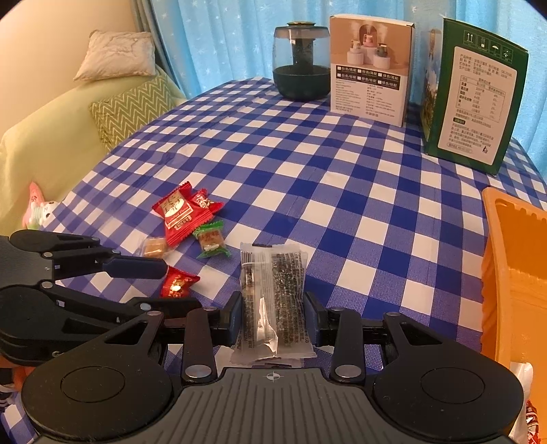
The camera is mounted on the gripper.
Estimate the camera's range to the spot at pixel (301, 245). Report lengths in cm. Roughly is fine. Its depth is about 23cm.
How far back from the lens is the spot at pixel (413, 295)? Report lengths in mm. That's 181mm.
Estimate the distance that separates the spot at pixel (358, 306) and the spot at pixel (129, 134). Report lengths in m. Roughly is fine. approx 1.18m
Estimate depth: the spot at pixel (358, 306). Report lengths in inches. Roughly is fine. Depth: 7in.
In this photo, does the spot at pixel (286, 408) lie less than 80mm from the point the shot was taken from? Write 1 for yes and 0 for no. 1
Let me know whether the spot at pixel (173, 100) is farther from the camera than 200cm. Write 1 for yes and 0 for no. 0
